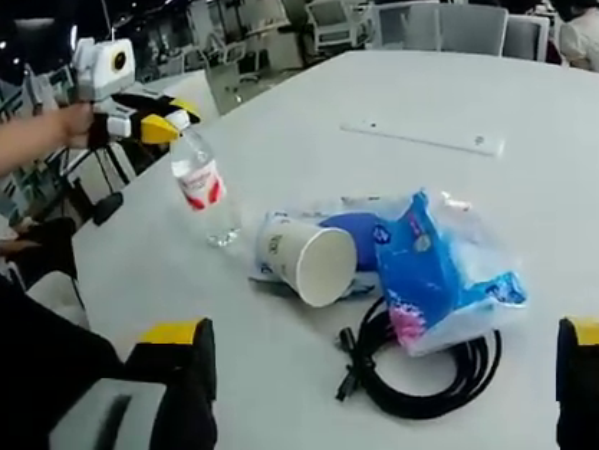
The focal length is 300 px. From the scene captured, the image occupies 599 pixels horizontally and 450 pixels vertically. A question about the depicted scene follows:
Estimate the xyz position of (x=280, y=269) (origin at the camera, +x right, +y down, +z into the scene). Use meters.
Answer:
(-0.018, 0.040, 0.273)

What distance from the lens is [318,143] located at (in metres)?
0.55

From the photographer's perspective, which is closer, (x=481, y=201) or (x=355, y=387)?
(x=355, y=387)

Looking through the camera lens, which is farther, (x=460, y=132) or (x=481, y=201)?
(x=460, y=132)

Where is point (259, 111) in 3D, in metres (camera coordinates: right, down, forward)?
(-0.123, -0.308, 0.802)

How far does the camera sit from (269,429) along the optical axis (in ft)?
0.72

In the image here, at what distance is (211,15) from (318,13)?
10.415ft

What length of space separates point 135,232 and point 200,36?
17.912 feet

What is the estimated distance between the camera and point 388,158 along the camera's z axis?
450mm

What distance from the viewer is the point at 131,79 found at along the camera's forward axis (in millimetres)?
330

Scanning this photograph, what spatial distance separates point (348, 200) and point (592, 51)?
122.1 centimetres

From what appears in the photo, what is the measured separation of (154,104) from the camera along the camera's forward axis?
345mm

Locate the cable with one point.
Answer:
[424, 368]

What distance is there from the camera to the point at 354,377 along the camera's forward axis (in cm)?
22.4

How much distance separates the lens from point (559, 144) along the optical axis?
1.116 ft

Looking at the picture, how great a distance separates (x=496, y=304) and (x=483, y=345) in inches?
2.26

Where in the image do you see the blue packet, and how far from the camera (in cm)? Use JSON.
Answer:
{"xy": [438, 271], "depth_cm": 20.2}

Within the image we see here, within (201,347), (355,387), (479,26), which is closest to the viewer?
(201,347)

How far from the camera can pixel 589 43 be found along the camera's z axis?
1.943ft
